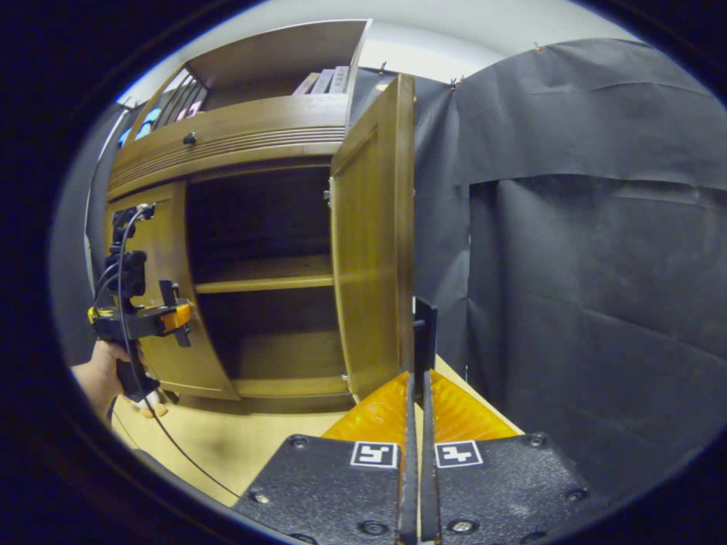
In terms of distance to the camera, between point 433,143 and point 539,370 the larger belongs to point 433,143.
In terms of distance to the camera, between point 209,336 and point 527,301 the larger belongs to point 527,301.
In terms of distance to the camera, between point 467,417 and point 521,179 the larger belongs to point 521,179.
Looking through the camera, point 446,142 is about 39.9 in away.
